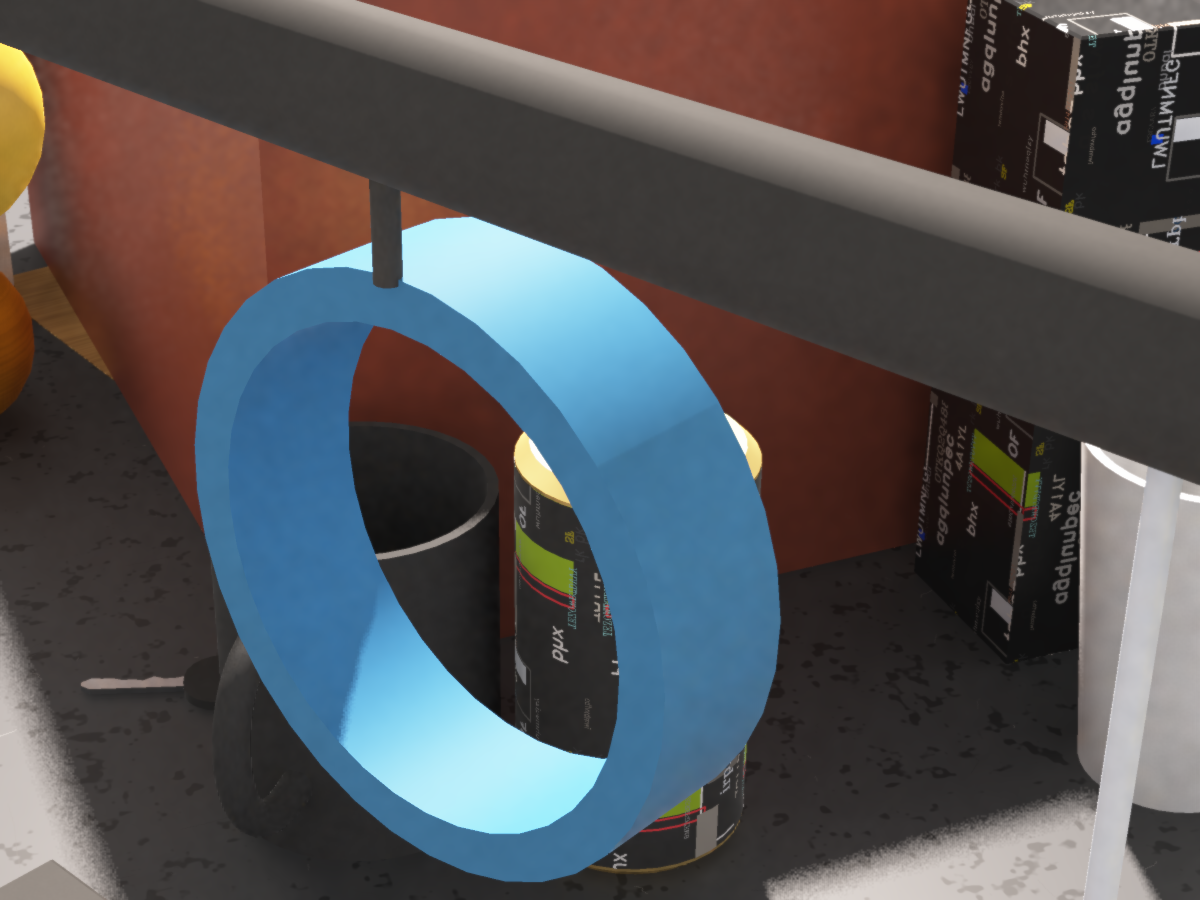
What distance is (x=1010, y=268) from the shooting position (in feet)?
0.667

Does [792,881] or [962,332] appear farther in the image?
[792,881]

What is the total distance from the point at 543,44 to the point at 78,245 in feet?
1.116

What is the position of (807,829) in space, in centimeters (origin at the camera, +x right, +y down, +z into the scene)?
(6.0, 11.0, 62.7)

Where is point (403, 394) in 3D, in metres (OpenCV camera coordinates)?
(-0.060, -0.017, 0.658)

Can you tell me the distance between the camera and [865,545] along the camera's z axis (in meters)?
0.764

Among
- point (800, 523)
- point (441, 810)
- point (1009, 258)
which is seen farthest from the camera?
point (800, 523)

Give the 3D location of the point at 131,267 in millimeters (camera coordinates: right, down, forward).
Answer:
(-174, -68, 804)

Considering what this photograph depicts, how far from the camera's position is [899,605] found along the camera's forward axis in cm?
73.7

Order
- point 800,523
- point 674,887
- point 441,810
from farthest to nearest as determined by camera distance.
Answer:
point 800,523 → point 674,887 → point 441,810

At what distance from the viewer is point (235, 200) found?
0.640m

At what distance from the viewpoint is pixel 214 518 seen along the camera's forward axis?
0.325m

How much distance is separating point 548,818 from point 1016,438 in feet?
1.316

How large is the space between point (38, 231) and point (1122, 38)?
0.553 m

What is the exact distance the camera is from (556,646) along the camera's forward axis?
1.894 feet

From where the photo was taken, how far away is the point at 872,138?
2.262ft

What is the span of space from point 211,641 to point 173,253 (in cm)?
13.2

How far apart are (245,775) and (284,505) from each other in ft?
0.812

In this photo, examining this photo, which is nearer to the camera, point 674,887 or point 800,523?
point 674,887

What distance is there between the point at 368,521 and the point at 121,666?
108mm

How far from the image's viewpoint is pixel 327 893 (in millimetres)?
599

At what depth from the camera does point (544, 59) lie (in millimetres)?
248
